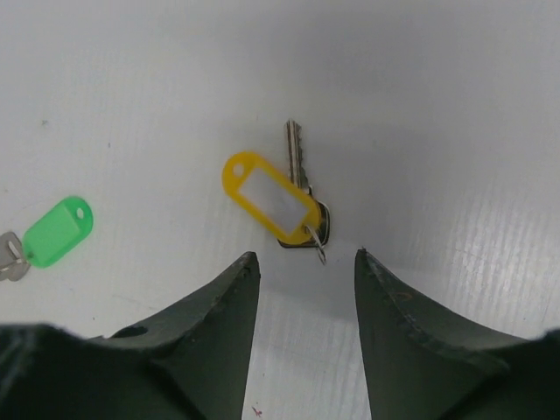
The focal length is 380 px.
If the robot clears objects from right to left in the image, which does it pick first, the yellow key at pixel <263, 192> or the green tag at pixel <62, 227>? The yellow key
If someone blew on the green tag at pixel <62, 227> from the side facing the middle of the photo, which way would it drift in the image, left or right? Left
